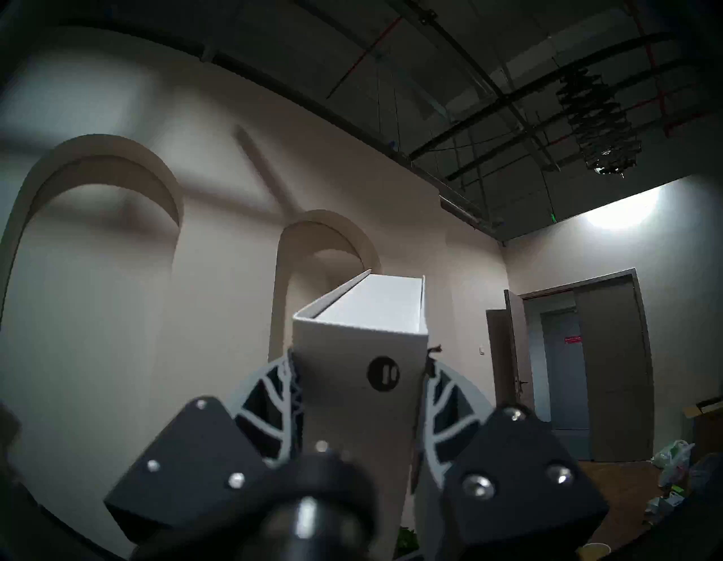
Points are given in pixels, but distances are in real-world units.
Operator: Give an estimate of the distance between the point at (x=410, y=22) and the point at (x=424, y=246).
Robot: 7.8 feet.
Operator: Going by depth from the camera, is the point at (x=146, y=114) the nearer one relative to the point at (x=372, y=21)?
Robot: Yes.
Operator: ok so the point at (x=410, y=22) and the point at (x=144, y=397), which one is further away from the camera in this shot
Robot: The point at (x=410, y=22).
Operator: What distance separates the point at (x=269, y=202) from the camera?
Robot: 5.1 feet.
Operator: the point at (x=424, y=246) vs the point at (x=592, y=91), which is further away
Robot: The point at (x=424, y=246).
